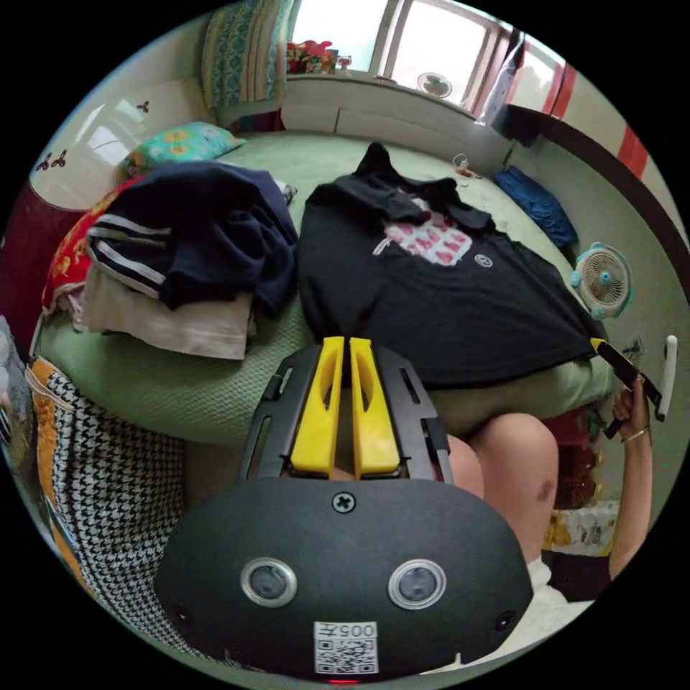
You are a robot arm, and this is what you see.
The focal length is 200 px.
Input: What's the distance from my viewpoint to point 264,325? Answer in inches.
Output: 10.1 inches.
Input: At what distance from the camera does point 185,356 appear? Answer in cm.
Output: 21.3 centimeters.
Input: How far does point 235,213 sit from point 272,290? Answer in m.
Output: 0.118 meters.
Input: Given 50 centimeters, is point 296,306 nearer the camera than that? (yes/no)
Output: Yes.
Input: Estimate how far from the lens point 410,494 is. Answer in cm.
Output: 4.8 centimeters.
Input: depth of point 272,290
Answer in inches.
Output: 9.3 inches.
